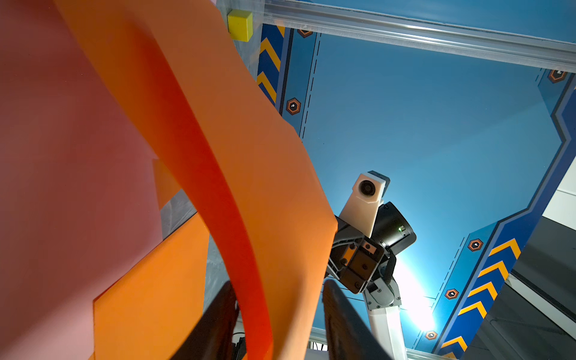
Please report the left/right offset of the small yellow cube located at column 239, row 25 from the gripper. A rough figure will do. 6 centimeters left.
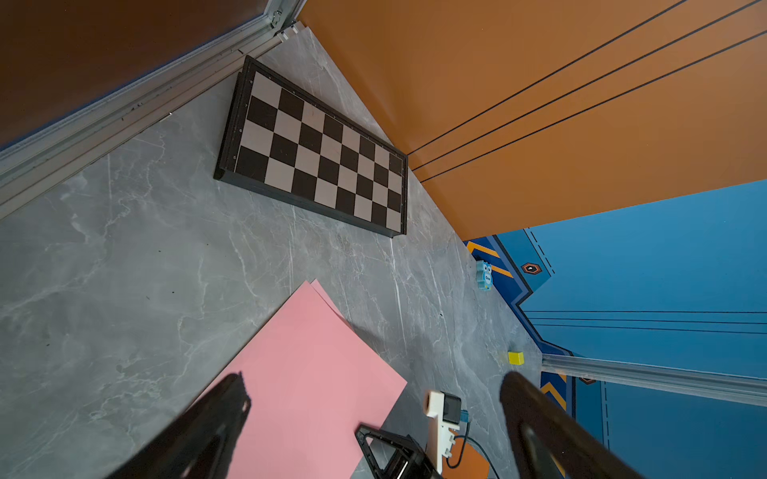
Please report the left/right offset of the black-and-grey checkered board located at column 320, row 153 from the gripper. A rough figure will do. 8 centimeters left.
